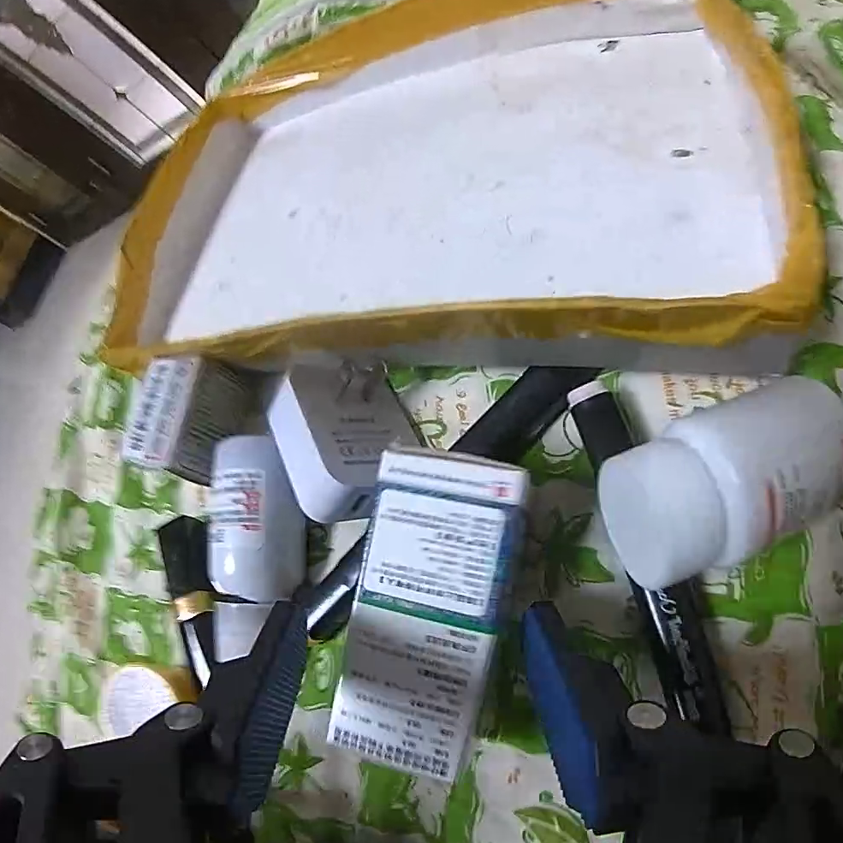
If something moved straight from the lens to each object at the same pace, which trip, to the larger white bottle located at (x=737, y=473) or the black tube located at (x=518, y=419), would be slower? the black tube
If you subtract the horizontal image position of the larger white bottle located at (x=737, y=473) from that of the black tube located at (x=518, y=419), measured from the left edge, is the result positive? no
Moving rightward in the image from the larger white bottle located at (x=737, y=473), is the gripper heading away from or toward the black tube located at (x=518, y=419)? away from
Suppose the black tube located at (x=518, y=419) were placed in the larger white bottle located at (x=737, y=473)'s spot. Would it appear larger in the camera image than it does now? yes
